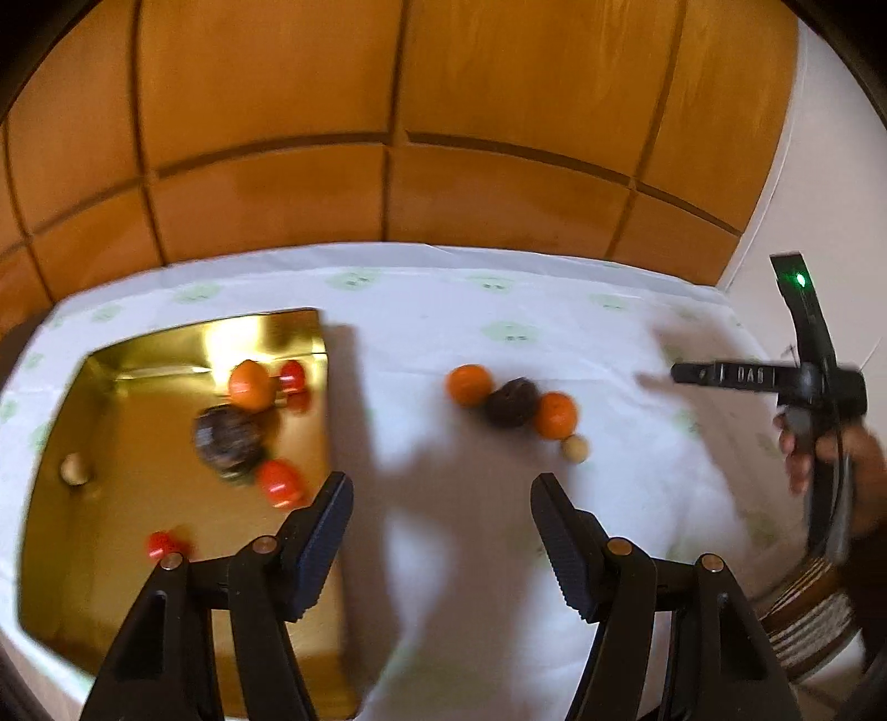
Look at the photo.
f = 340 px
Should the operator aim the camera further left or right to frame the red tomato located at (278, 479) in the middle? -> left
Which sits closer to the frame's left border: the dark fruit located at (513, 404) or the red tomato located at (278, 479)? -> the red tomato
